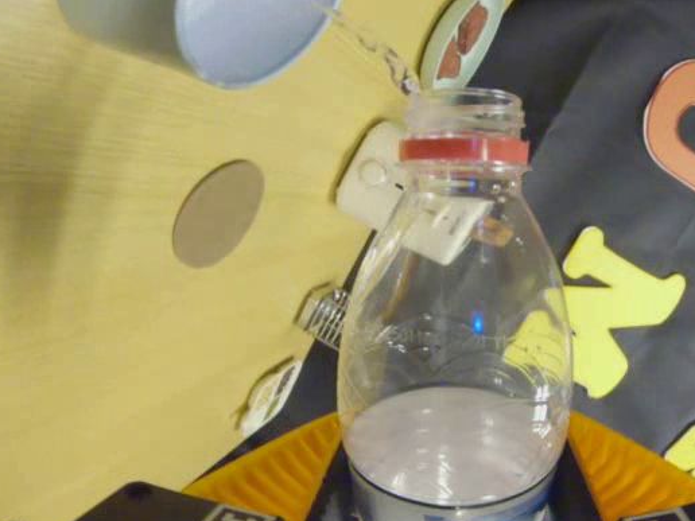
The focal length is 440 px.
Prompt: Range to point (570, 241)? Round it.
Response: 74 centimetres

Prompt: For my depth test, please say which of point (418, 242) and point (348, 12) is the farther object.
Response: point (348, 12)

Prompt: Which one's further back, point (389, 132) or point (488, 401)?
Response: point (389, 132)

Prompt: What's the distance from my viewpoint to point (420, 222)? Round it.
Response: 10 centimetres

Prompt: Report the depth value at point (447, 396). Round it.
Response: 9 centimetres

